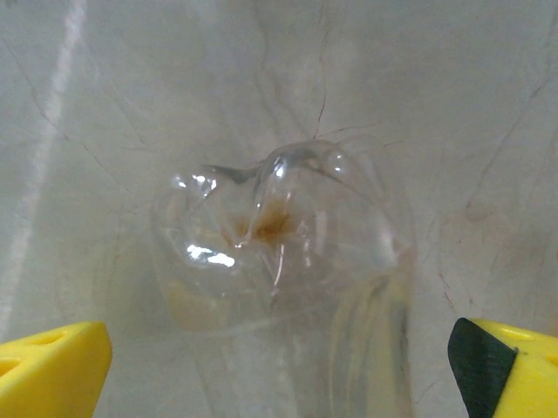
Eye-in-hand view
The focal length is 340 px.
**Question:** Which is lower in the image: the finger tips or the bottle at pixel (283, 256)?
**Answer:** The finger tips

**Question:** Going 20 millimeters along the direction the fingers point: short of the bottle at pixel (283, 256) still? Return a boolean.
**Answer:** True

